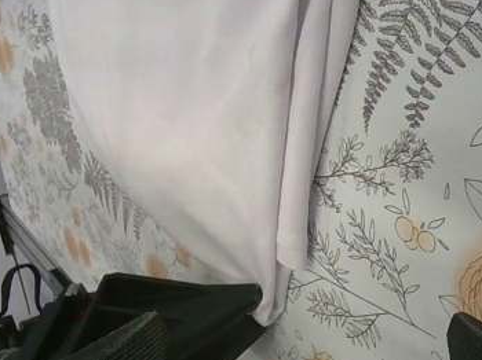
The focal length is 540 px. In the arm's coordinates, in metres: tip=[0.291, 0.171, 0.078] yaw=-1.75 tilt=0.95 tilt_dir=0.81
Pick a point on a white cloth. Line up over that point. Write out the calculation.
White cloth: pixel (204, 29)
Where the gripper would land: (453, 259)
Gap right in the image ≈ -0.123 m
Gap up in the image ≈ 0.074 m
Image right, in the arm's axes = (cos(yaw), sin(yaw)) = (cos(-1.75), sin(-1.75)) = (-0.178, -0.984)
Image up, in the arm's axes = (-sin(yaw), cos(yaw)) = (0.984, -0.178)
Move = gap right × image right + gap up × image up = -0.123 × (-0.178, -0.984) + 0.074 × (0.984, -0.178) = (0.095, 0.108) m
New position = tip + move = (0.291, 0.171) + (0.095, 0.108) = (0.386, 0.279) m
Distance to move = √(0.095² + 0.108²) = 0.144 m
Lined up to begin with (within 0.02 m)? 0.144 ≥ 0.02, so no
